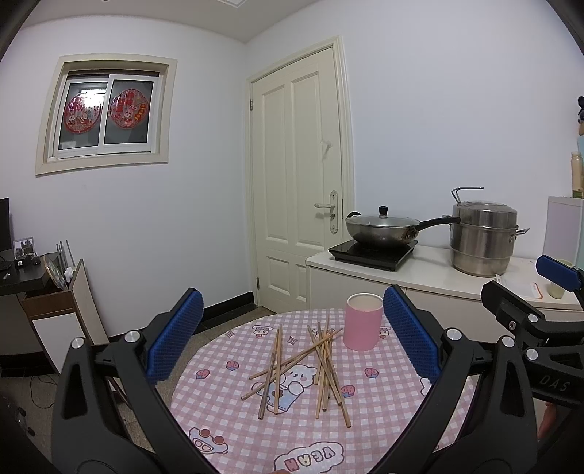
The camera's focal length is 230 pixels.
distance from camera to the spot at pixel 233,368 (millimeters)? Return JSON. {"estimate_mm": 371}
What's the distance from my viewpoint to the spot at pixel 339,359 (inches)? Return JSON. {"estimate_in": 15.7}
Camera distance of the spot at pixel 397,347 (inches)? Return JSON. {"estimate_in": 16.1}
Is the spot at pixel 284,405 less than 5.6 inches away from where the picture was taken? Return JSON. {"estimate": false}
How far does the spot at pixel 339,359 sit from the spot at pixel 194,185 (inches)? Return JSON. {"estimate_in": 60.5}
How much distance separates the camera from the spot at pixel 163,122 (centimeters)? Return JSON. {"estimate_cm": 130.7}
